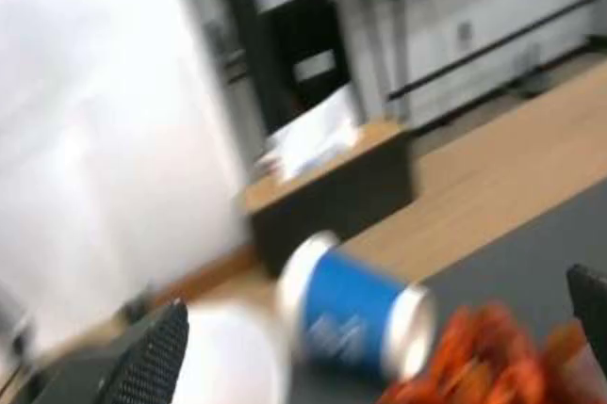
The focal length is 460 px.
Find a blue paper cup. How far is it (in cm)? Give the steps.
Position in the image: (351, 316)
Endpoints: (281, 276), (425, 360)
Span in the image = √((425 − 281)² + (360 − 276)²) = 167 px
Actual span ≈ 13.7 cm
Distance = focal length × actual span ÷ span in the image = 460 × 13.7 ÷ 167 = 37.7 cm
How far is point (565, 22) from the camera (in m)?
2.90
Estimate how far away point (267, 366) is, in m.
0.33
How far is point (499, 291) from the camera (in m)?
0.45
